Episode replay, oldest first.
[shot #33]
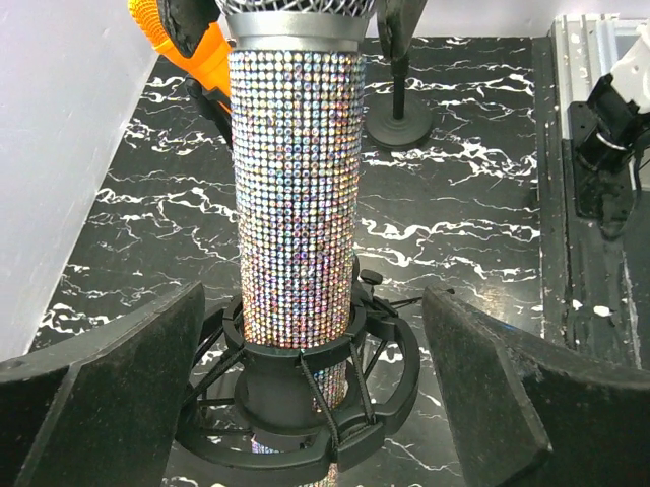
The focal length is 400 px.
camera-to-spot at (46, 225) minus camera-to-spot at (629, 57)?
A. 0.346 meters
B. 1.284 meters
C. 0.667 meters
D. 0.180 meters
D.
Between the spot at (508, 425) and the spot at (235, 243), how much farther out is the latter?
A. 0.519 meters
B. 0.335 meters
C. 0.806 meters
A.
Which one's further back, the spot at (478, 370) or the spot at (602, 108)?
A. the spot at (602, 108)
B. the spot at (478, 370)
A.
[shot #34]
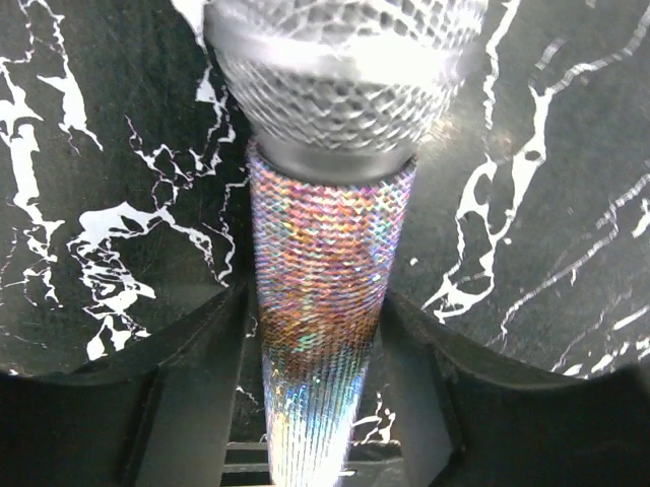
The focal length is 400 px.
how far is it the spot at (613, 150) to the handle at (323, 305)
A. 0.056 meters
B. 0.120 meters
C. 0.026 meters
B.
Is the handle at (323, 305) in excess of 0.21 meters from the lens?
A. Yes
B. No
B.
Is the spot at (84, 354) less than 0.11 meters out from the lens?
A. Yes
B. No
B.
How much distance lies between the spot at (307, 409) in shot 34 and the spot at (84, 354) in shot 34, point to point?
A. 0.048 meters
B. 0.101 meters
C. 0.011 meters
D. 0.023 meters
B.
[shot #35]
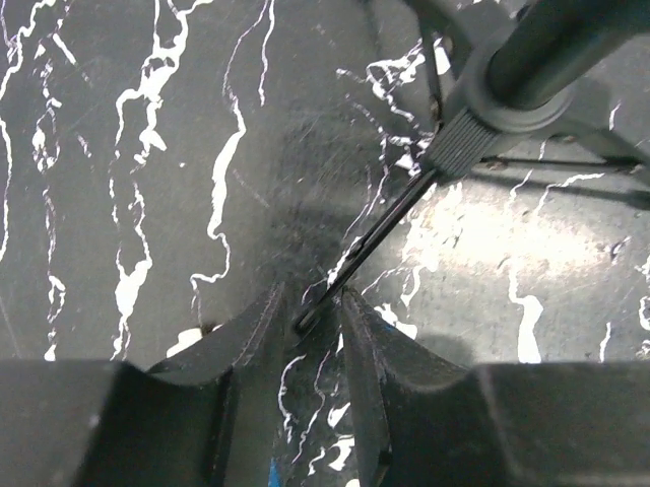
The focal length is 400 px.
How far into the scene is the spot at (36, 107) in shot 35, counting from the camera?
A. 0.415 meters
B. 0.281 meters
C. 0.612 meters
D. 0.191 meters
D.
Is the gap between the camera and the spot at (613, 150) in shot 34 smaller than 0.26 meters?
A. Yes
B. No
A.
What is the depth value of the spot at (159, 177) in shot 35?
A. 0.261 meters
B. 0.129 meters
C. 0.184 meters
C.
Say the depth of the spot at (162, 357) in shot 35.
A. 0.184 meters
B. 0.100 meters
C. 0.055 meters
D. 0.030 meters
A.
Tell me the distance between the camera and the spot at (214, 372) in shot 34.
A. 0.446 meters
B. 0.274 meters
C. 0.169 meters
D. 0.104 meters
D.
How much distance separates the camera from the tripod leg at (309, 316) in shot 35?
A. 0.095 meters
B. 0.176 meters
B.
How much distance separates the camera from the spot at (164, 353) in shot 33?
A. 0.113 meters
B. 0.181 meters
A.
